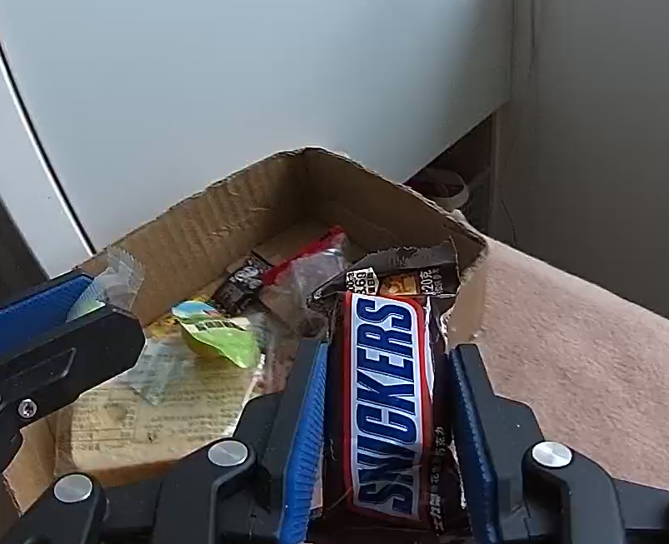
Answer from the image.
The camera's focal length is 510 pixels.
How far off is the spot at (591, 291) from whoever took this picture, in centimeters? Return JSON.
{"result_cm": 29.0}
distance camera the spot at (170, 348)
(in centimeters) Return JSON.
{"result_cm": 25.6}
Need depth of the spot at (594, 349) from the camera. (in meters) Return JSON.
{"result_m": 0.262}
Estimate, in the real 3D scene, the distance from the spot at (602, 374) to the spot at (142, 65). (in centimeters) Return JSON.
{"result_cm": 35.2}
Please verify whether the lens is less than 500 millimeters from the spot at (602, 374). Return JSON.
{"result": true}
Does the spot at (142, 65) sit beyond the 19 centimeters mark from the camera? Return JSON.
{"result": true}
